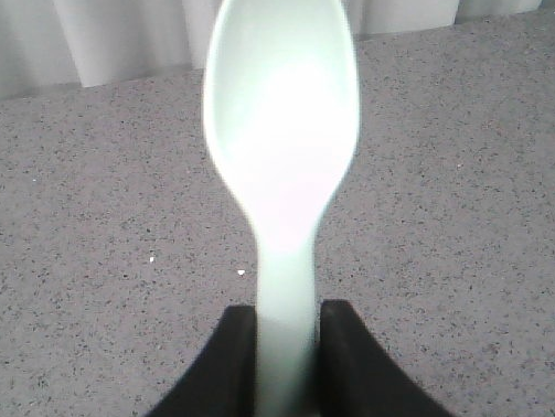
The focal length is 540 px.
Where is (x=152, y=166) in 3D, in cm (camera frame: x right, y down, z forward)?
(-11.7, -4.0, 51.6)

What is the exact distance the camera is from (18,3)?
1.775 ft

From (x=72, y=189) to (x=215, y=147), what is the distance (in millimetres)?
418

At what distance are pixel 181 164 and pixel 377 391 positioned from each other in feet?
1.481

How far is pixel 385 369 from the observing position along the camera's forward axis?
0.295 feet

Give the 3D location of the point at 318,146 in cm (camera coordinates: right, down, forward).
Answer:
(0.9, -1.3, 11.8)

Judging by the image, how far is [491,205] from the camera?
48.3 cm

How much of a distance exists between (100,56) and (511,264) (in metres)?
0.443

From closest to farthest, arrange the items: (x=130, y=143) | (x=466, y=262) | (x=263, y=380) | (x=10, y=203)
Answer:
1. (x=263, y=380)
2. (x=466, y=262)
3. (x=10, y=203)
4. (x=130, y=143)

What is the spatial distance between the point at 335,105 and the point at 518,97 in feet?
1.698

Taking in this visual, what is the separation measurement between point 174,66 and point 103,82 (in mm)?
80

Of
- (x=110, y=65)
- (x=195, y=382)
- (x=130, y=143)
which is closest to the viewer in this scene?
(x=195, y=382)

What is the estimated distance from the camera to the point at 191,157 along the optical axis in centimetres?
52.2

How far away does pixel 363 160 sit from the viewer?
516 millimetres

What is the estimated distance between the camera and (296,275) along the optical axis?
116mm

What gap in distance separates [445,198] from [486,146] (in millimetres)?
81

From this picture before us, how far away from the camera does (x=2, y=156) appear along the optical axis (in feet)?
1.729

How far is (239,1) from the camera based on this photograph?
0.113m

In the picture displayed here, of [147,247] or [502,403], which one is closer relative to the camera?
[502,403]

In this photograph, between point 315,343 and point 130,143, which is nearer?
point 315,343

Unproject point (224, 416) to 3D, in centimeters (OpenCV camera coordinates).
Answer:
(-0.7, 2.9, 7.6)

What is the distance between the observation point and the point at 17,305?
42.9cm

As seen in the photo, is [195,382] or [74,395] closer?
[195,382]
